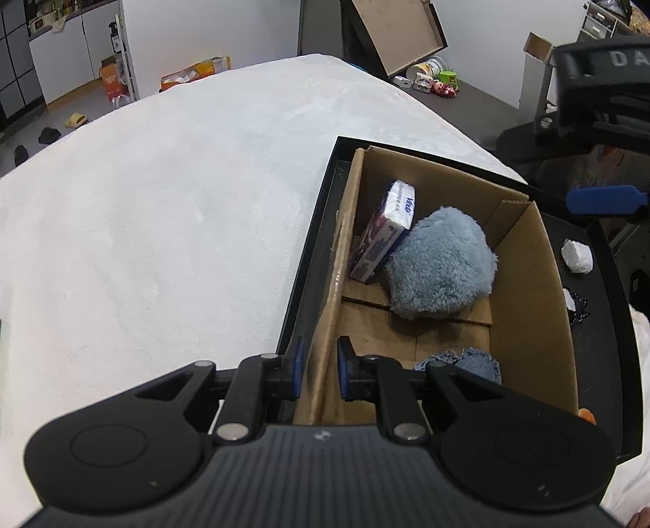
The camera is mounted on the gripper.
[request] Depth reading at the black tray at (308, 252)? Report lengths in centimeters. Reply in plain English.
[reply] Looking through the camera, the black tray at (308, 252) is about 24.9 cm away.
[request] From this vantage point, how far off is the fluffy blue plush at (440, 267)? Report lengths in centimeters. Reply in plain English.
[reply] The camera is separated from the fluffy blue plush at (440, 267) by 17.5 cm.
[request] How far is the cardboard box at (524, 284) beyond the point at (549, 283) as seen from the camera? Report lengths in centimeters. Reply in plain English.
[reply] The cardboard box at (524, 284) is farther from the camera than the point at (549, 283) by 3.1 cm.
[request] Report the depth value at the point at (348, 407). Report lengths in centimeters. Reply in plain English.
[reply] From the viewpoint of this photo, the point at (348, 407) is 18.7 cm away.
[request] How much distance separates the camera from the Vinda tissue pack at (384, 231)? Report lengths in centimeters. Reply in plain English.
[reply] The range from the camera to the Vinda tissue pack at (384, 231) is 19.4 cm.
